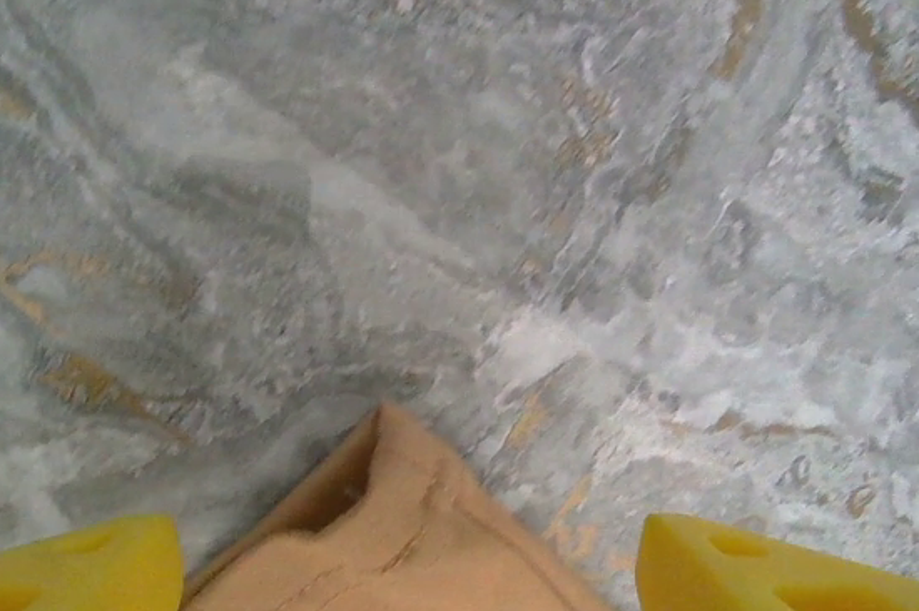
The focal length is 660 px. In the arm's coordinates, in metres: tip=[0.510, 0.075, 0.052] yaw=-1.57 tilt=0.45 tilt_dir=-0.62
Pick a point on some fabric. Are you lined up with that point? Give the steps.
Fabric: pixel (388, 586)
Where the gripper would land: (366, 483)
Gap right in the picture ≈ 0.003 m
Gap up in the picture ≈ -0.019 m
Picture right, in the arm's axes = (cos(yaw), sin(yaw)) = (cos(-1.57), sin(-1.57)) = (0.001, -1.000)
Picture up, in the arm's axes = (-sin(yaw), cos(yaw)) = (1.000, 0.001)
Move = gap right * picture right + gap up * picture up = 0.003 * (0.001, -1.000) + (-0.019) * (1.000, 0.001) = (-0.019, -0.003) m
Target = tip + move = (0.510, 0.075) + (-0.019, -0.003) = (0.491, 0.072) m
Length of the move = sqrt((-0.019)^2 + (-0.003)^2) = 0.019 m
Lined up (within 0.02 m)? 0.019 < 0.02, so yes
